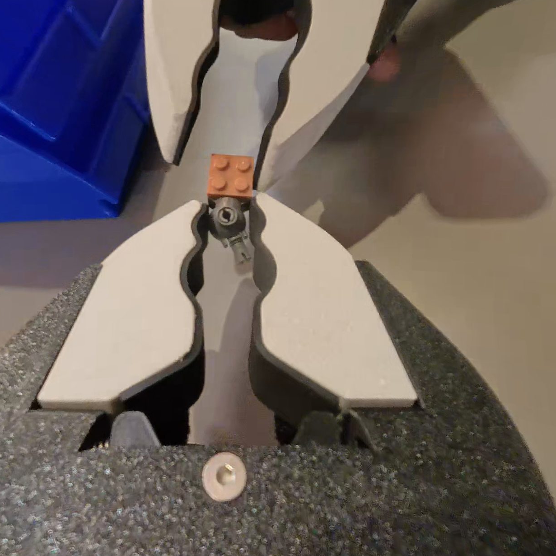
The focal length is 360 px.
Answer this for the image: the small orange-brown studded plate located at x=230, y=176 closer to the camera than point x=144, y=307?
no
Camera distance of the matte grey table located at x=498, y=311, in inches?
6
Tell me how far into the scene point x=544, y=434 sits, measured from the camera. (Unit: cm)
14
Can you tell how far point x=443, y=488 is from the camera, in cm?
6
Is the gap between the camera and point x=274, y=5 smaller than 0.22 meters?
yes
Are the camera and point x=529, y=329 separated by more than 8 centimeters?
yes
